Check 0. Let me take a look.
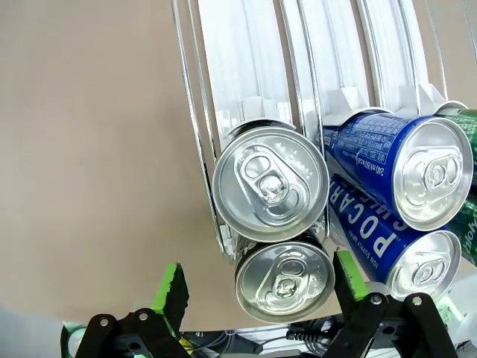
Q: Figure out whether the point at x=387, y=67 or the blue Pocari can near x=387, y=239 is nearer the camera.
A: the blue Pocari can near x=387, y=239
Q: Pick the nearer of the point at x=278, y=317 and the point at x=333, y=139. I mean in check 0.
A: the point at x=278, y=317
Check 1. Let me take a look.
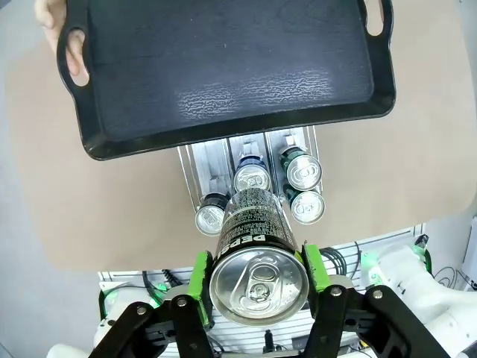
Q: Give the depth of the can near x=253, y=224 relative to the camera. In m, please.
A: 0.153 m
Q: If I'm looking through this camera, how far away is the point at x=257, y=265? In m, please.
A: 0.128 m
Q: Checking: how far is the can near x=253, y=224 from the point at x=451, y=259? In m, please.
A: 2.133 m
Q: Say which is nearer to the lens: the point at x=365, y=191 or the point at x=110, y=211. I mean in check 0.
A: the point at x=365, y=191
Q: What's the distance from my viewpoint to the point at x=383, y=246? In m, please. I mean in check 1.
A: 0.704 m
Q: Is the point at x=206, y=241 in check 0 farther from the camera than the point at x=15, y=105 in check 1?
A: no
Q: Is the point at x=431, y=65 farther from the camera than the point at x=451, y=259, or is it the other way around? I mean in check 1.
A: the point at x=451, y=259
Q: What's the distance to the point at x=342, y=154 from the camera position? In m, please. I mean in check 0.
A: 0.156 m
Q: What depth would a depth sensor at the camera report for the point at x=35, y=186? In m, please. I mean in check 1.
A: 0.556 m
